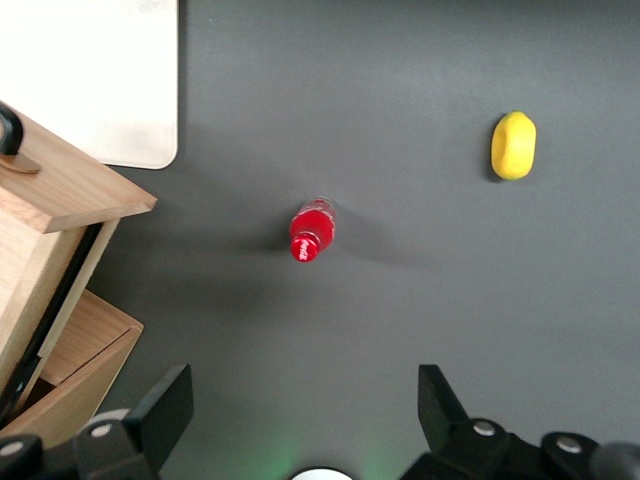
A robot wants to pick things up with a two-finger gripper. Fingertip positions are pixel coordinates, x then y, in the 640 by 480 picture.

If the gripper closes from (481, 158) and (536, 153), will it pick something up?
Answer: Yes

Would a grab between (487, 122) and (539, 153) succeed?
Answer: Yes

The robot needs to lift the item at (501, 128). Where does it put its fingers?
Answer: [[504, 112], [517, 180]]

